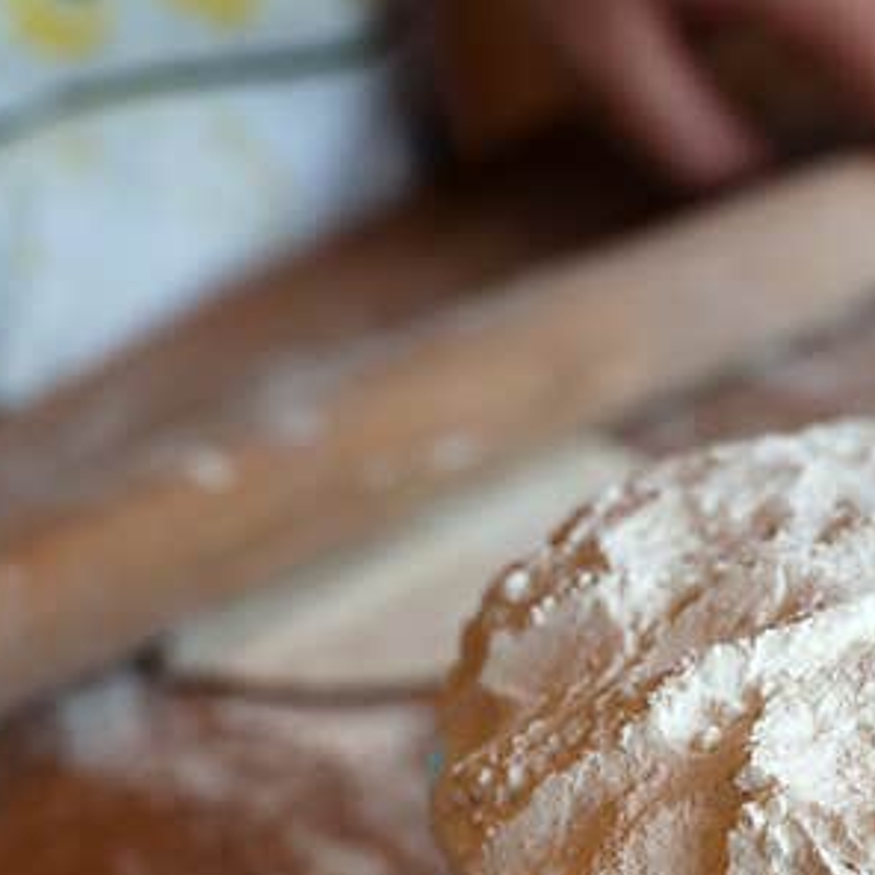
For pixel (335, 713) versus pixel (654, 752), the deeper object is pixel (335, 713).
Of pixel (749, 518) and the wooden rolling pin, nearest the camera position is pixel (749, 518).
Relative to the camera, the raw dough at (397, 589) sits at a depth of 1.023 m.
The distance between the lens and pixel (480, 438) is 1.038 m.
